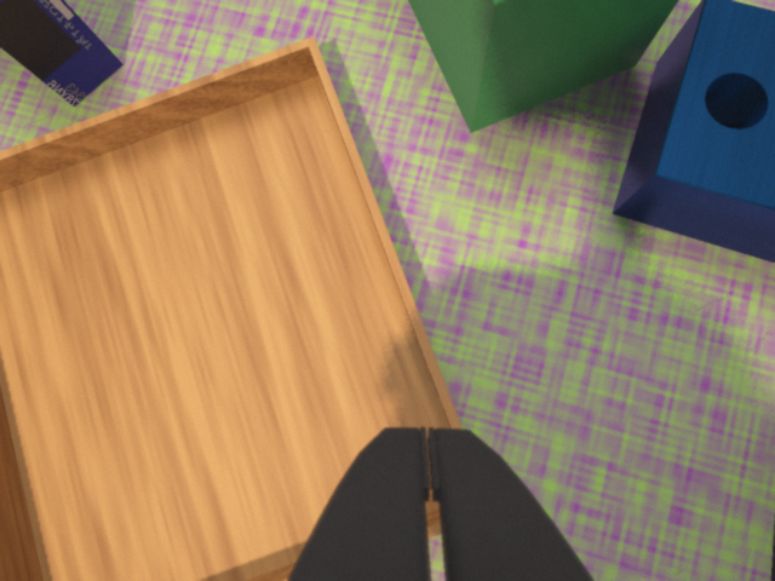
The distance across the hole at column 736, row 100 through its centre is 19 mm.
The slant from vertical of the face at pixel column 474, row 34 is 0 degrees.
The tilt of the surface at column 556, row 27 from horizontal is 90 degrees.
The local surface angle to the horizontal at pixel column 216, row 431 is 0 degrees.
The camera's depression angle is 79 degrees.
